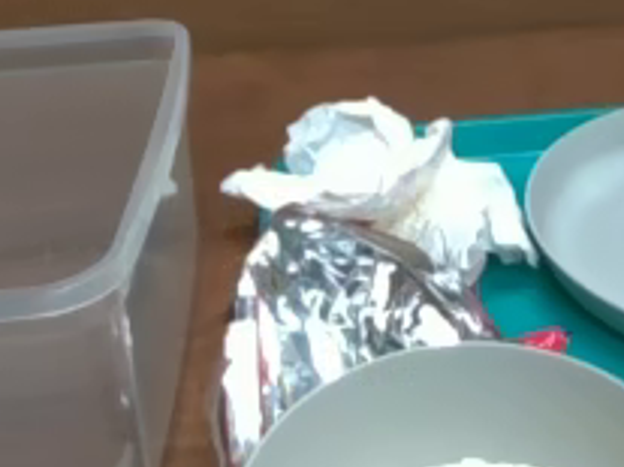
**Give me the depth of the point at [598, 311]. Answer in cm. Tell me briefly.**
The camera is separated from the point at [598, 311] by 36.0cm.

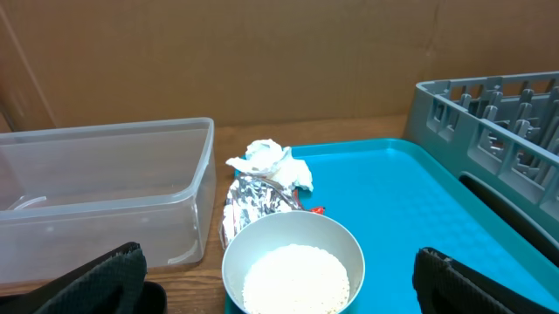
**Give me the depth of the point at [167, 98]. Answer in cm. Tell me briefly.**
The camera is separated from the point at [167, 98] by 59.7cm.

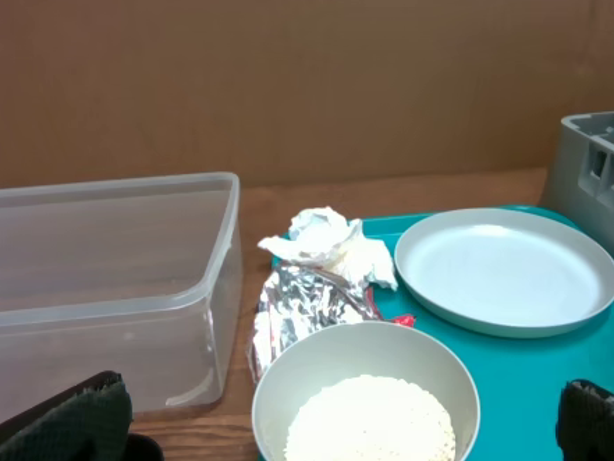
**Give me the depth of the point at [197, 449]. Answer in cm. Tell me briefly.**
The camera is separated from the point at [197, 449] by 28.1cm.

